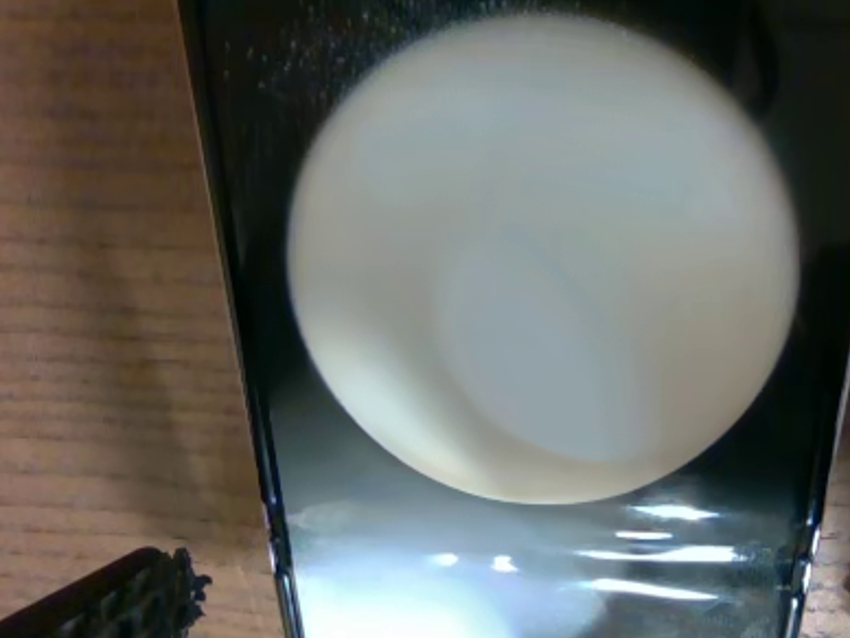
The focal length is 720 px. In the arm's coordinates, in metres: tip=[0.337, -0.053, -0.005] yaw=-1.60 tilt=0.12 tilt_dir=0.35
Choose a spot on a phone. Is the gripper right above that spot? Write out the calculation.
Phone: at (544, 255)
Going straight down, the gripper lands at: (518, 595)
Error right in the image ~ 0.002 m
Error up in the image ~ 0.047 m
Image right, in the arm's axes = (cos(yaw), sin(yaw)) = (cos(-1.60), sin(-1.60)) = (-0.029, -1.000)
Image up, in the arm's axes = (-sin(yaw), cos(yaw)) = (1.000, -0.029)
Move = error right * image right + error up * image up = 0.002 * (-0.029, -1.000) + 0.047 * (1.000, -0.029) = (0.047, -0.003) m
Goal = tip + move = (0.337, -0.053) + (0.047, -0.003) = (0.384, -0.056) m
Length of the move = sqrt(0.047**2 + (-0.003)**2) = 0.047 m
Lined up (within 0.02 m)? 0.047 >= 0.02, so no
